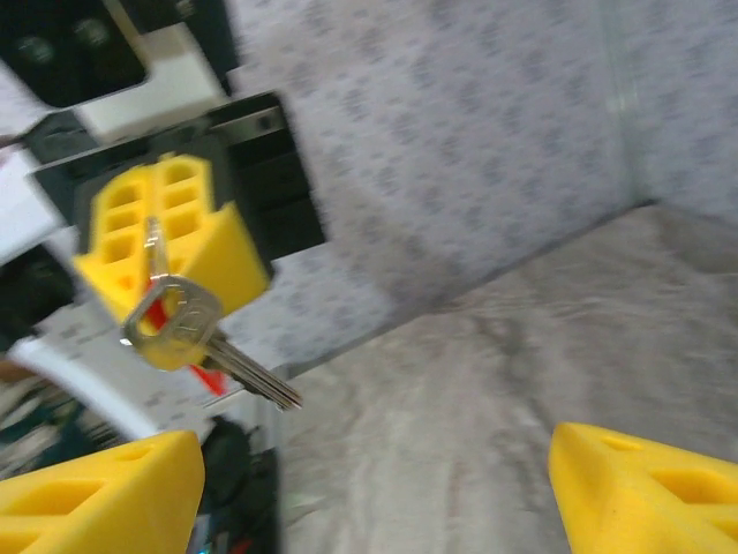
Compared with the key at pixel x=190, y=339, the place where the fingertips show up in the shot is lower.
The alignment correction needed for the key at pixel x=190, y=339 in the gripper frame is 5.2 cm left and 0.1 cm up.
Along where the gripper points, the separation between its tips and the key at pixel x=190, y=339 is 4.0 cm.
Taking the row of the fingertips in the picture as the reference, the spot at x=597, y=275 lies above it.
